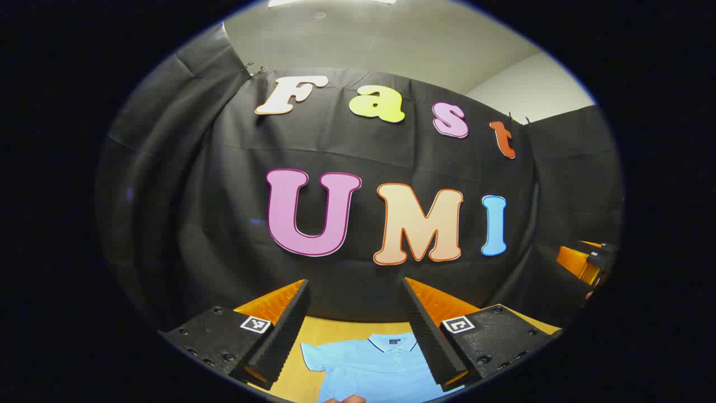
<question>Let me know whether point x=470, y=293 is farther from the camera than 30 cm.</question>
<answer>Yes</answer>
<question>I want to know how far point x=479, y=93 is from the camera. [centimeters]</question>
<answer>134.3 cm</answer>
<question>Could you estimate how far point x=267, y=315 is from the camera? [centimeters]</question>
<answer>8.0 cm</answer>
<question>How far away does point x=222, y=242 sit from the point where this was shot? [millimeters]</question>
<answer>511 mm</answer>
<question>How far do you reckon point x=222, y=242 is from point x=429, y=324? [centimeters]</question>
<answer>70.2 cm</answer>
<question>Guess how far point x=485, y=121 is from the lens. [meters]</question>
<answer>0.643 m</answer>
